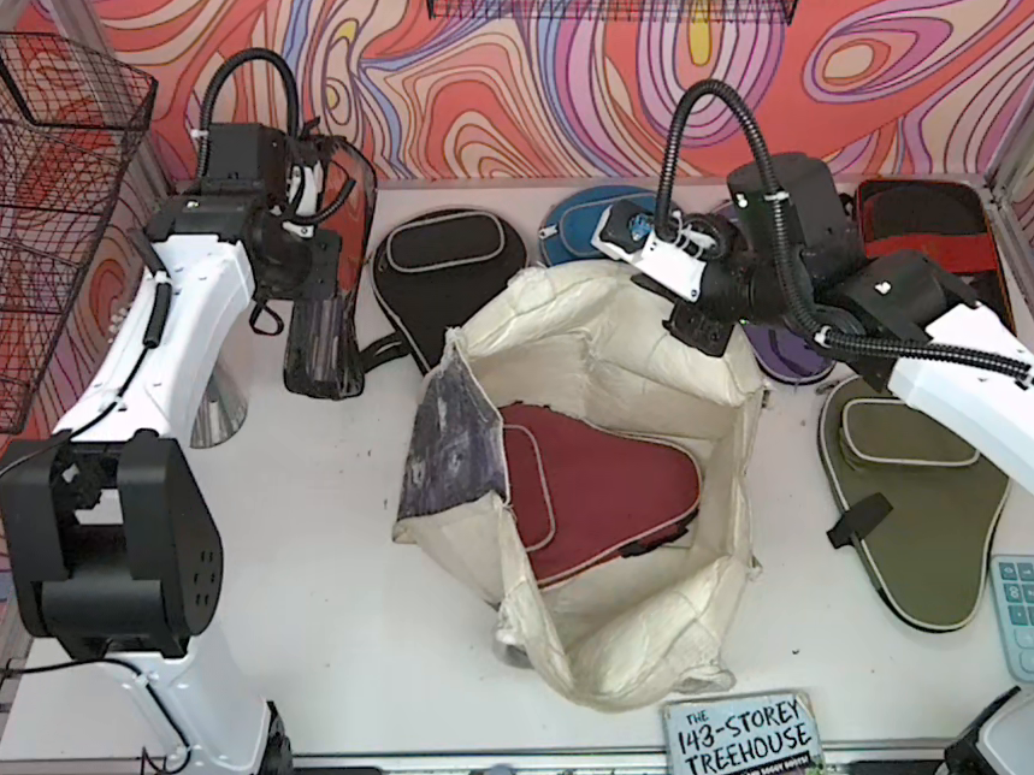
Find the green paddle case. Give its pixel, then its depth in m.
(911, 495), 0.919 m
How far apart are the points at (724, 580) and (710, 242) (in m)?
0.259
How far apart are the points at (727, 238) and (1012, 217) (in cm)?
75.8
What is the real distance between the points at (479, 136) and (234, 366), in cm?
44.2
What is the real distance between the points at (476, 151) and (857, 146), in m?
0.530
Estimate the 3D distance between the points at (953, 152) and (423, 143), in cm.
74.2
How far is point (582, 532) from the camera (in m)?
0.878
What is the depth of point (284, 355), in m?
0.859
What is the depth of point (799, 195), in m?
0.566
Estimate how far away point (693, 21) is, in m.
1.083
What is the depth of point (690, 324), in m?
0.683
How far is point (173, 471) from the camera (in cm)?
47.2
